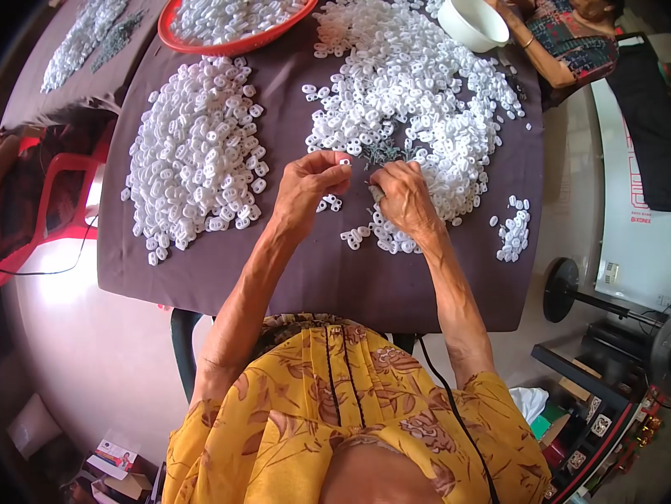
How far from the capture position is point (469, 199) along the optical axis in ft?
1.349

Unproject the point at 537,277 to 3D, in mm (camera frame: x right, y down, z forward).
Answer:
(1115, 134, 1101)

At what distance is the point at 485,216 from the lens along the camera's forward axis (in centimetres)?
43.1

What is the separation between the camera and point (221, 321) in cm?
28.8

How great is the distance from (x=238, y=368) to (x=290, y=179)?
0.815 feet

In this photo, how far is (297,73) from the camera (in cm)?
33.9

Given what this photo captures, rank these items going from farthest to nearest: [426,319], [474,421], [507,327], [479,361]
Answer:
[507,327]
[426,319]
[479,361]
[474,421]

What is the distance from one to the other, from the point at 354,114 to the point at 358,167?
0.281ft

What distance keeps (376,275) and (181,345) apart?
0.371 m

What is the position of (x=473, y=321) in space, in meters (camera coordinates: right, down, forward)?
(0.196, 0.099, 0.321)

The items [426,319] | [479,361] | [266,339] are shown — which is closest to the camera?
[479,361]

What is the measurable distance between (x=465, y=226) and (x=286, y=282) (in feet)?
1.100

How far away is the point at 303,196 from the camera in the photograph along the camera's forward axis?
27.5 cm

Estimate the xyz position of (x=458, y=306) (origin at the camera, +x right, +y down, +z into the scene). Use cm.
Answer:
(17.4, 7.7, 32.9)

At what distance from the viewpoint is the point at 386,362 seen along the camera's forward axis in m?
0.296

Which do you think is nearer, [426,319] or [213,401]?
[213,401]

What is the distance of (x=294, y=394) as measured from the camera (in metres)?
0.234

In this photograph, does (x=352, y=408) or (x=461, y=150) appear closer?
(x=352, y=408)

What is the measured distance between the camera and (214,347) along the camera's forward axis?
279mm

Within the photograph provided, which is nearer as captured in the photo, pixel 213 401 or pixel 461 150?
pixel 213 401

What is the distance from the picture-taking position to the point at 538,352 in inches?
43.26

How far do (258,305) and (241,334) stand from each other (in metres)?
0.044

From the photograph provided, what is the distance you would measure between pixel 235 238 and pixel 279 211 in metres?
0.121
